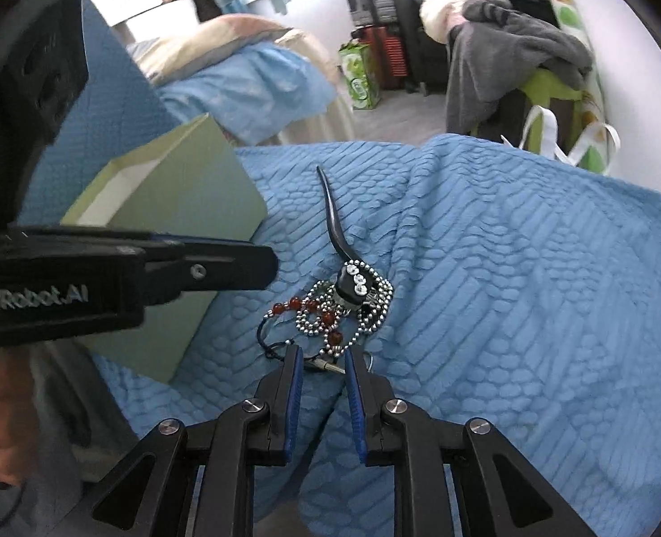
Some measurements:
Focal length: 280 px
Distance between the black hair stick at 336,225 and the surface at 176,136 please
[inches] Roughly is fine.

6 inches

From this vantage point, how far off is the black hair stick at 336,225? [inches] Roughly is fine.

8 inches

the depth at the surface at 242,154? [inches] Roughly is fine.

14 inches

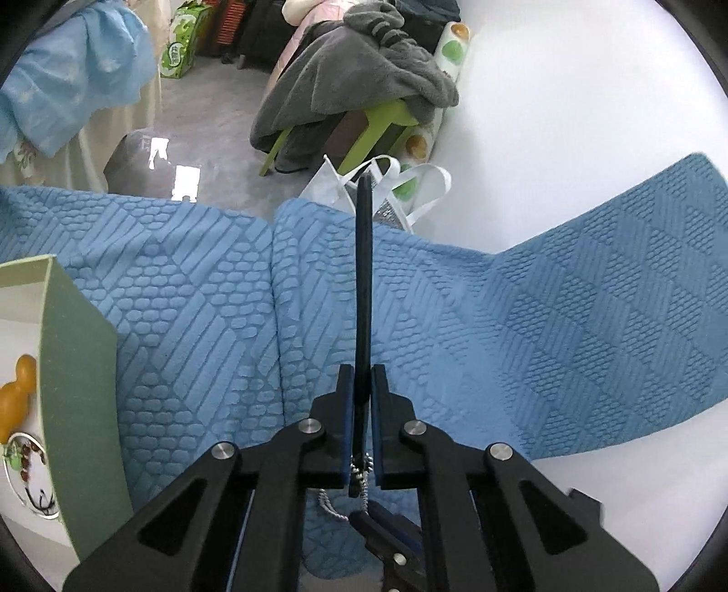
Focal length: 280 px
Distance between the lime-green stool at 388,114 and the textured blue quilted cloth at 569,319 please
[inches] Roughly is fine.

21 inches

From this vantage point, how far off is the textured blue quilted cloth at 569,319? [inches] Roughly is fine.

13 inches

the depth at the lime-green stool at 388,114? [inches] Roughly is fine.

20 inches

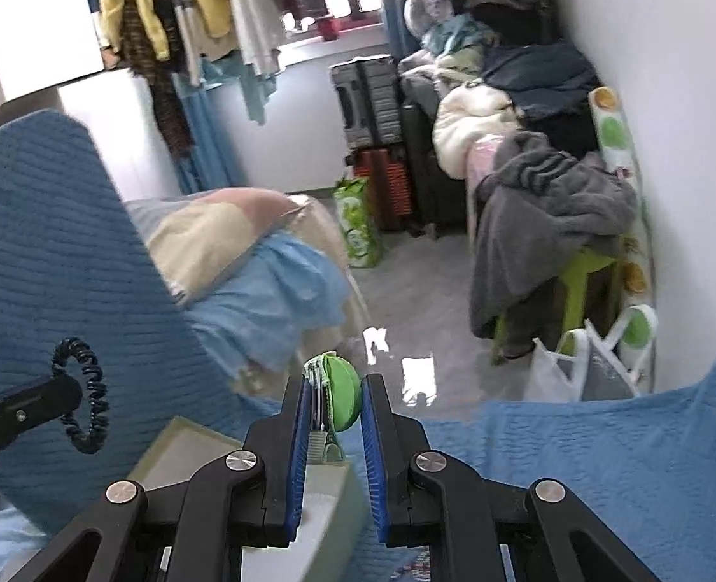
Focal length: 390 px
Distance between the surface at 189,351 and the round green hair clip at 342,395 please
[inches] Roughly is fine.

18 inches

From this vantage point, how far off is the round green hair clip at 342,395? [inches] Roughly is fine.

4 inches

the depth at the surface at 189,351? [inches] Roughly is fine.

20 inches

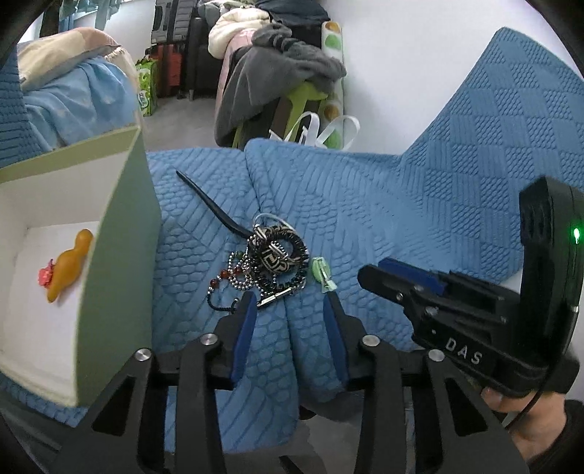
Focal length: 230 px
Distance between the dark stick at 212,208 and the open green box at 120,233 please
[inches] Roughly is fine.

5 inches

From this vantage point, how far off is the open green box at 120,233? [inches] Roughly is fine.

4 inches

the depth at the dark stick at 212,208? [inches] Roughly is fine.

9 inches

